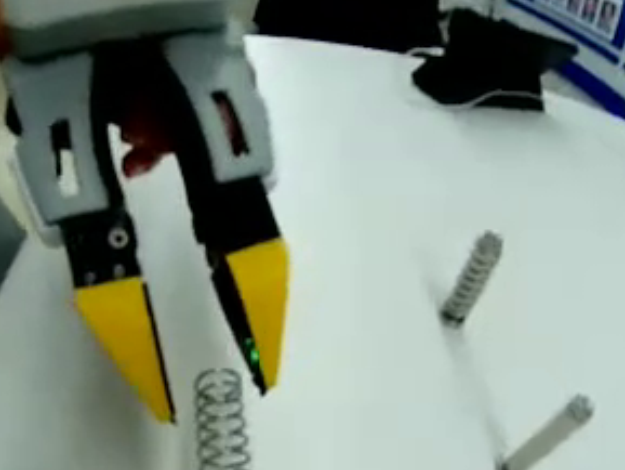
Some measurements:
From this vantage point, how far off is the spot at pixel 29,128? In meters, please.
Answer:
Roughly 0.120 meters.
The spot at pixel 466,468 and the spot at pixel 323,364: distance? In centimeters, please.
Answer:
Roughly 8.4 centimeters.
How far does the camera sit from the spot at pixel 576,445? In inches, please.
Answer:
Roughly 7.6 inches.
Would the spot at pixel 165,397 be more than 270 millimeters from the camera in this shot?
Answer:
No.
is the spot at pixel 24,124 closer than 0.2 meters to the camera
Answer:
Yes.
